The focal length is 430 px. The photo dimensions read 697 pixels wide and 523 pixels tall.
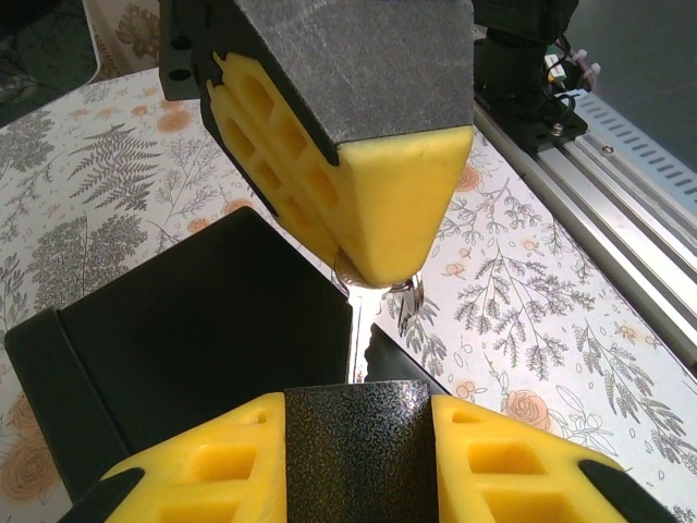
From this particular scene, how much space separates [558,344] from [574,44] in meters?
0.425

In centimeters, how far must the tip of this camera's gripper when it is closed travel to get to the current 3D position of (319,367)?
2.1

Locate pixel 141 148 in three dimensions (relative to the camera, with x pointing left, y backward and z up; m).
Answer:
(0.234, -0.467, 0.126)

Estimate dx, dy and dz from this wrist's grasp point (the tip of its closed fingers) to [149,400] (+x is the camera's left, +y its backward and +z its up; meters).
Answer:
(0.053, -0.013, -0.001)

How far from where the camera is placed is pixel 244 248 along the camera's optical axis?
13.9cm

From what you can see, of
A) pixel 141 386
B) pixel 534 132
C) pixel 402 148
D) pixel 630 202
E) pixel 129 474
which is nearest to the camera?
pixel 129 474

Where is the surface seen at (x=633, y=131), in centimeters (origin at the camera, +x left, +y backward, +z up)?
(-28.4, -42.4, 13.2)

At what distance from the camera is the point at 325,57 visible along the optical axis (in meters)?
0.080

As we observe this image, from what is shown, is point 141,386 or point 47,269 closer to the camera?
point 141,386

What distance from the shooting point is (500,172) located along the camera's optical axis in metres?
0.404

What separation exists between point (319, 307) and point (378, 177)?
0.170ft

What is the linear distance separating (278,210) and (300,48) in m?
0.048

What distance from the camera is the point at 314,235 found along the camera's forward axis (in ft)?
0.366

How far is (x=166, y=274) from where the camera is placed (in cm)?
13.3

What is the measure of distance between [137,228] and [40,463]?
20.3 centimetres

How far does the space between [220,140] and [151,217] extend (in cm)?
32.7

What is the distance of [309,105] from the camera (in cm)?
7.8

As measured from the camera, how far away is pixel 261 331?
0.119 m

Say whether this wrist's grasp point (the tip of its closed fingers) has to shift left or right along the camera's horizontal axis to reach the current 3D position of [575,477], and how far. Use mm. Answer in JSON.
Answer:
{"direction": "right", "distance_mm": 30}

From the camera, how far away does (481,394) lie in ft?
0.934

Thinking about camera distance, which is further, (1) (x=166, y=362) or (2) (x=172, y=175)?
(2) (x=172, y=175)

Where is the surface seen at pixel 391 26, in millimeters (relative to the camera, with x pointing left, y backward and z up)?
(-8, -88, 49)

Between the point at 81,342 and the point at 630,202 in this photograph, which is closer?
the point at 81,342

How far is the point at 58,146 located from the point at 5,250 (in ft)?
0.490

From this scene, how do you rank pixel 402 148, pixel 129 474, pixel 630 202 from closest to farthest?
pixel 129 474, pixel 402 148, pixel 630 202

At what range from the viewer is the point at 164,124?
0.489 meters

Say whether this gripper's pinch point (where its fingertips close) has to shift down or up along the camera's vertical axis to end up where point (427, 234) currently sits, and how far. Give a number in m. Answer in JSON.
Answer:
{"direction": "up", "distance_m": 0.041}
